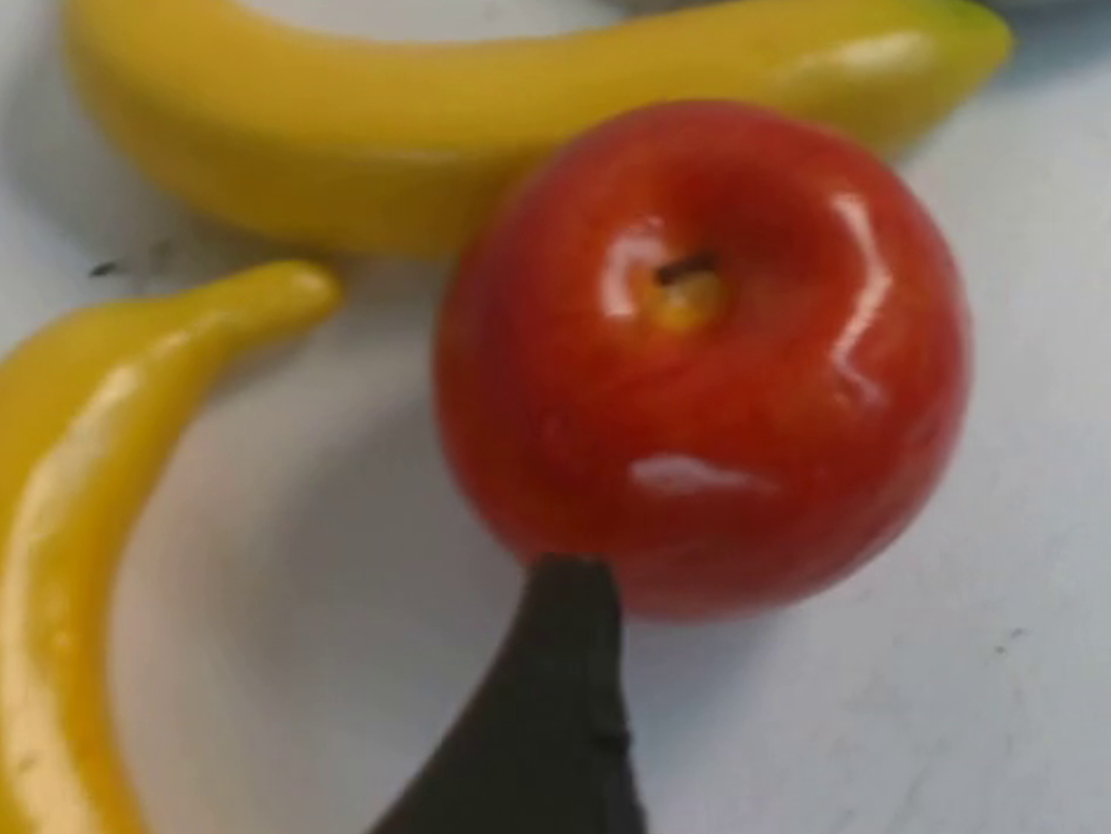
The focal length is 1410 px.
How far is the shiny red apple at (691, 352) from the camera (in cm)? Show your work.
Real size: about 7.3 cm
Endpoints: (472, 247), (940, 471)
Size in the image = sqrt((940 - 472)^2 + (471 - 247)^2) = 519 px
Distance = focal length * real size / size in the image = 1410 * 7.3 / 519 = 19.8 cm
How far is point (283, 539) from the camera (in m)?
0.255
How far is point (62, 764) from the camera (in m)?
0.208
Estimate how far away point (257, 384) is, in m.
0.267
